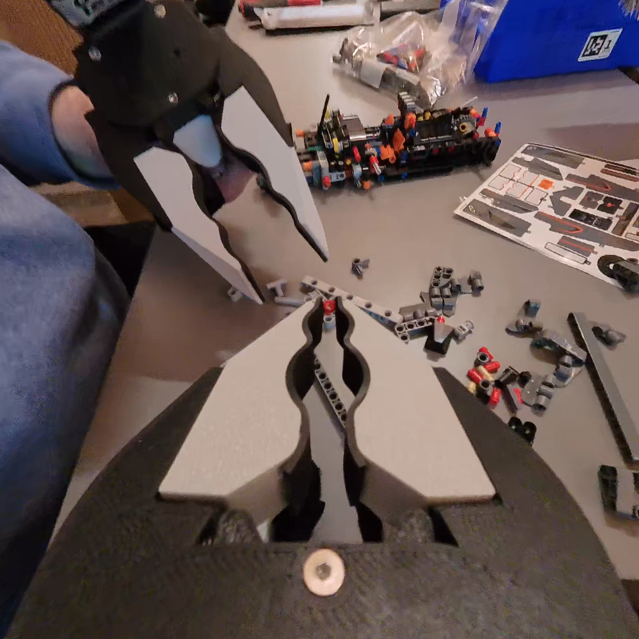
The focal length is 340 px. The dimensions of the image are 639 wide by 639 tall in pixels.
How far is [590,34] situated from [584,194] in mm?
277

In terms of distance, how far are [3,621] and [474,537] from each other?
1.146ft

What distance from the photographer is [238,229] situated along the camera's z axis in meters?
0.333

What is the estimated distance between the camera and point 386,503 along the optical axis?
0.224ft

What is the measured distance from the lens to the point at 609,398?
7.87 inches

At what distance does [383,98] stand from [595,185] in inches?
11.15

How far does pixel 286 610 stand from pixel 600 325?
27.4 centimetres

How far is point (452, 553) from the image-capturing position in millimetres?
50

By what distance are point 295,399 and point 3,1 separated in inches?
31.57

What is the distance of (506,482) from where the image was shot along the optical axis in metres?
0.064

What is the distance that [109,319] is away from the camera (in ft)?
0.901

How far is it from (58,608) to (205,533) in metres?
0.020

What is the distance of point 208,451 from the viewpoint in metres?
0.071

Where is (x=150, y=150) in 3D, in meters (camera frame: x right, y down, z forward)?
(-0.092, -0.092, 0.195)

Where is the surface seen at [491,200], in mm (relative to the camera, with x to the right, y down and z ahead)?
(163, -112, 325)

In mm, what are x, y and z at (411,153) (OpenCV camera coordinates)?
(92, -163, 347)

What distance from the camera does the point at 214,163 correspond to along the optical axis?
23.0 centimetres

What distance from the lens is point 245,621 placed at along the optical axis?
0.142 feet
